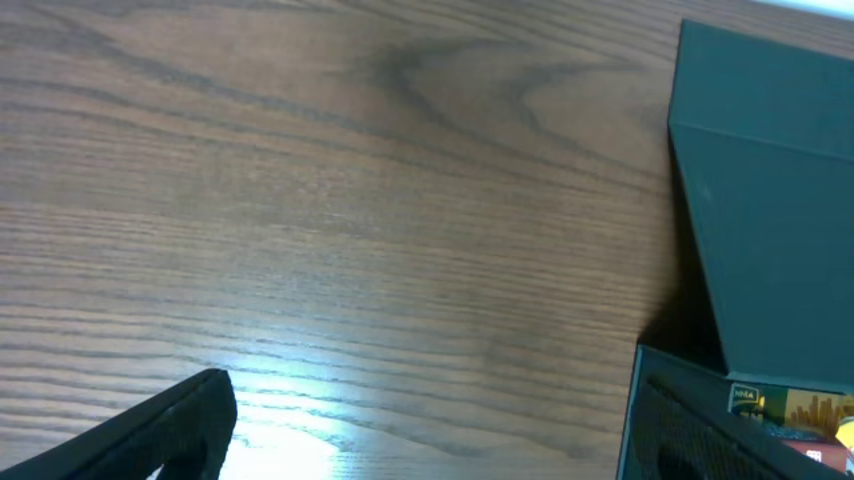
fingertip offset to the lid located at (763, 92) ... Right by 10.1 in, up by 1.2 in and forward by 10.8 in
